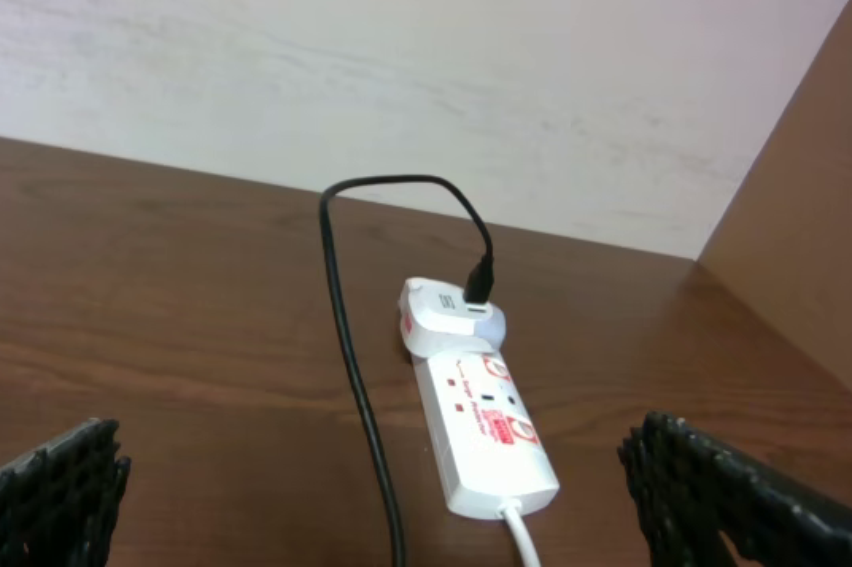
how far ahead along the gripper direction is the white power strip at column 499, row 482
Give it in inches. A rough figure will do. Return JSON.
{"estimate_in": 5}
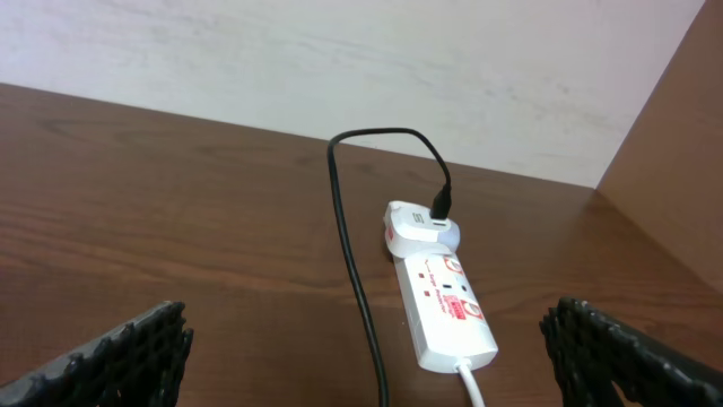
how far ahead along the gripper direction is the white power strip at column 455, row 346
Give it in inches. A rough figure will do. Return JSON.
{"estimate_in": 5}
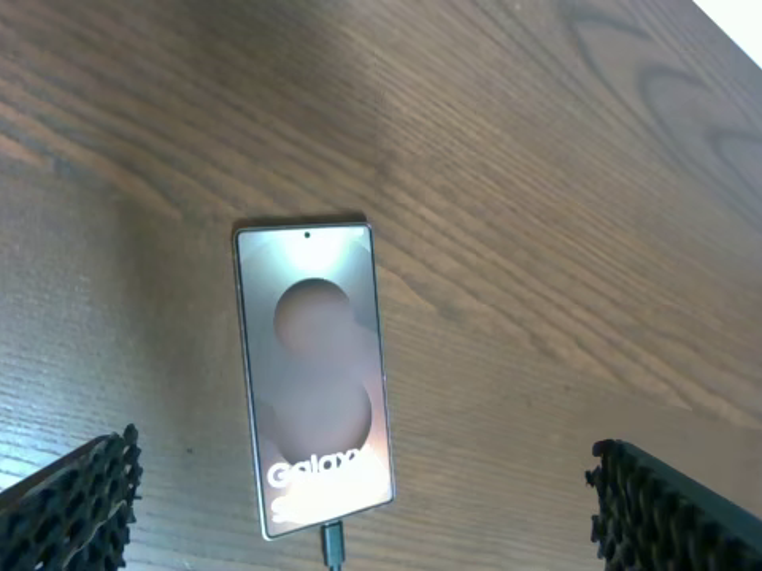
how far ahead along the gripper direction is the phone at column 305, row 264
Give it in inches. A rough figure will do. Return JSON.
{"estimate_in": 7}
